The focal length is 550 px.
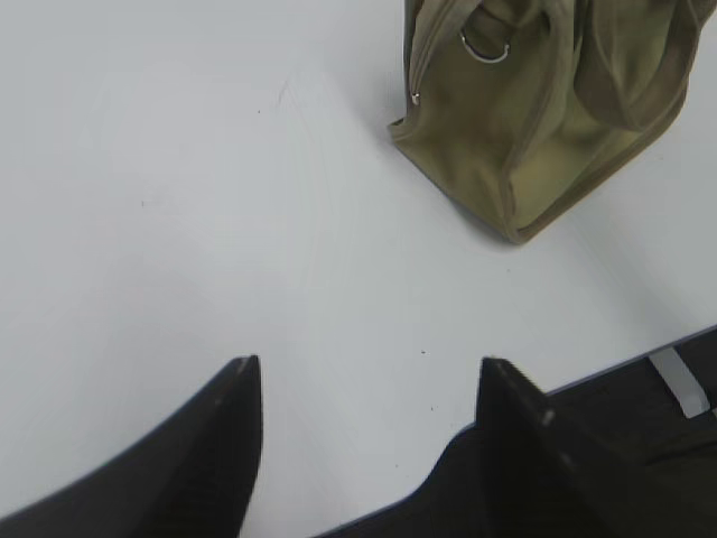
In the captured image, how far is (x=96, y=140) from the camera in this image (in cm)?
45.9

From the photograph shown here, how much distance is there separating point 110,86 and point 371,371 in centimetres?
34.8

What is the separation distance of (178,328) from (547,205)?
0.890ft

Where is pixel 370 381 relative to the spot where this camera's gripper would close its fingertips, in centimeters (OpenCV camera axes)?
(0.5, 5.2, 23.3)

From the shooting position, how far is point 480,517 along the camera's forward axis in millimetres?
313

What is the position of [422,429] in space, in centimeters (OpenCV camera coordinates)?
(3.9, 11.0, 33.8)

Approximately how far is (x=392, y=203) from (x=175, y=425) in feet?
1.152

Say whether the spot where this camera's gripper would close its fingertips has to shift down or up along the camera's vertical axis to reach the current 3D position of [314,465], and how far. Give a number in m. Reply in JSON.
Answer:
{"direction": "down", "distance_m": 0.095}

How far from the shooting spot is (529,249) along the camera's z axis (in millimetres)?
408

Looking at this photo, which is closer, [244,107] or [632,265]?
[632,265]

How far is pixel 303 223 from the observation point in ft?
1.370

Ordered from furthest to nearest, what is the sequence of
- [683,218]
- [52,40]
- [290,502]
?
[52,40] > [683,218] > [290,502]

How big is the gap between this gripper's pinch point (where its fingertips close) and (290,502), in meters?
0.228

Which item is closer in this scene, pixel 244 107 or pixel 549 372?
pixel 549 372

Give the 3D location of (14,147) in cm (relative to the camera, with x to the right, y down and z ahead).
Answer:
(-28.1, -8.4, 45.3)

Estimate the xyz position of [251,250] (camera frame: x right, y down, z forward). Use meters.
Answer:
(-0.079, 0.000, 0.404)

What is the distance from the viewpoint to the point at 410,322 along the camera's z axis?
0.375m

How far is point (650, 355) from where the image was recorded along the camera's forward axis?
375 millimetres

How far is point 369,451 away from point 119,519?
28.4 centimetres

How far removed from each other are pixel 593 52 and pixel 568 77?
0.024 m

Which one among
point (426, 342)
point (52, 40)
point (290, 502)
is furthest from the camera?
point (52, 40)

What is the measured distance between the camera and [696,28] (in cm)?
36.4

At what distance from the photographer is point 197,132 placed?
466 mm

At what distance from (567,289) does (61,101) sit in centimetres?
44.4

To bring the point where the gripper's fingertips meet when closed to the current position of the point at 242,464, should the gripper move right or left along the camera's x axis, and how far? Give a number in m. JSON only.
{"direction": "left", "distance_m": 0.024}

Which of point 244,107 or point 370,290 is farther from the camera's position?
point 244,107

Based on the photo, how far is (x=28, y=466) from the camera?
1.059 feet
